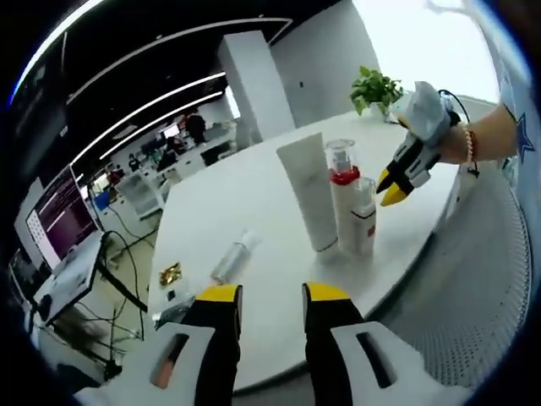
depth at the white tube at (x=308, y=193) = 203 millimetres
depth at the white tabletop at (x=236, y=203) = 533 millimetres
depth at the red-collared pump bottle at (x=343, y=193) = 215 millimetres
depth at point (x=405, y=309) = 150 millimetres
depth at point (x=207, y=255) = 360 millimetres
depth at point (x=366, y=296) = 190 millimetres
